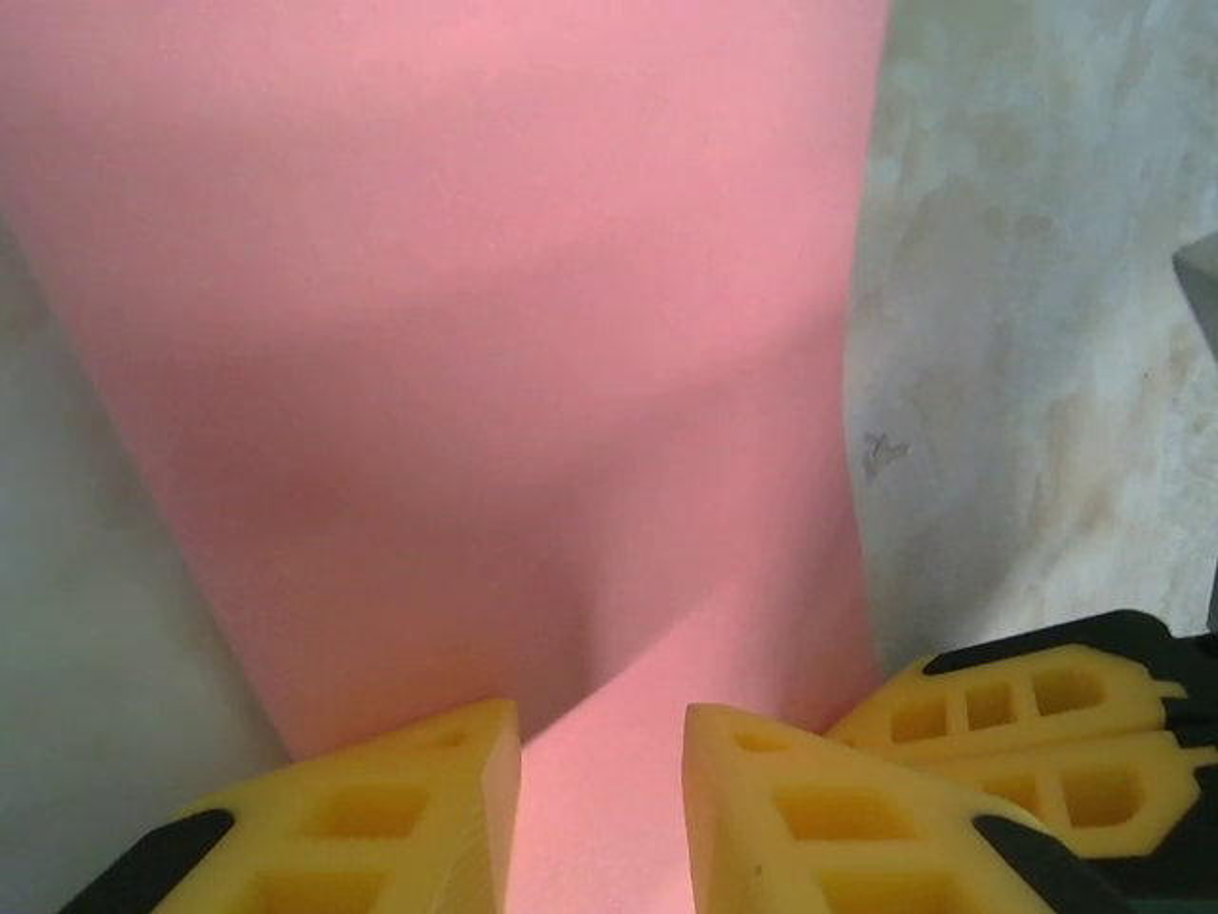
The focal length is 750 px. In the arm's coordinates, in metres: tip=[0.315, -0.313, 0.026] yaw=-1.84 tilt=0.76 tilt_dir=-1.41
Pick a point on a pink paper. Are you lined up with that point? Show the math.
Pink paper: pixel (450, 299)
Going straight down, the gripper lands at: (562, 711)
Gap right in the image: about -0.016 m
Gap up in the image: about 0.054 m
Image right, in the arm's axes = (cos(yaw), sin(yaw)) = (cos(-1.84), sin(-1.84)) = (-0.266, -0.964)
Image up, in the arm's axes = (-sin(yaw), cos(yaw)) = (0.964, -0.266)
Move = gap right * image right + gap up * image up = -0.016 * (-0.266, -0.964) + 0.054 * (0.964, -0.266) = (0.056, 0.001) m
Goal = tip + move = (0.315, -0.313) + (0.056, 0.001) = (0.371, -0.312) m
Length of the move = sqrt(0.056^2 + 0.001^2) = 0.056 m
Lined up (within 0.02 m)? 0.056 >= 0.02, so no
